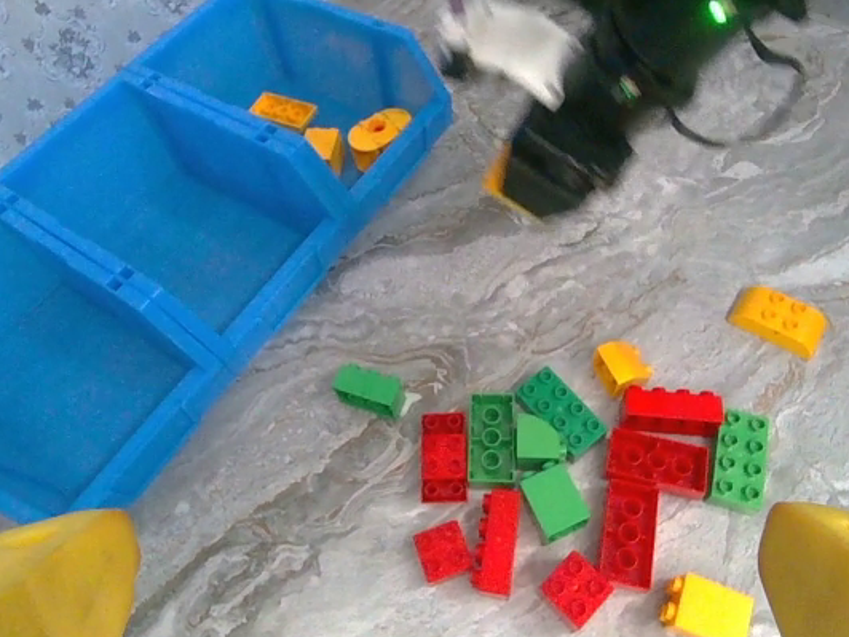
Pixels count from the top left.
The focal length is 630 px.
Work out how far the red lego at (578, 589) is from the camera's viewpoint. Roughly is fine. 37 centimetres
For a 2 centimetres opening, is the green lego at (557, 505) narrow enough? no
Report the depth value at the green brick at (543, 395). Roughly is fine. 45 centimetres
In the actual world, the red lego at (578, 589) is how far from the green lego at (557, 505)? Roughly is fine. 5 centimetres
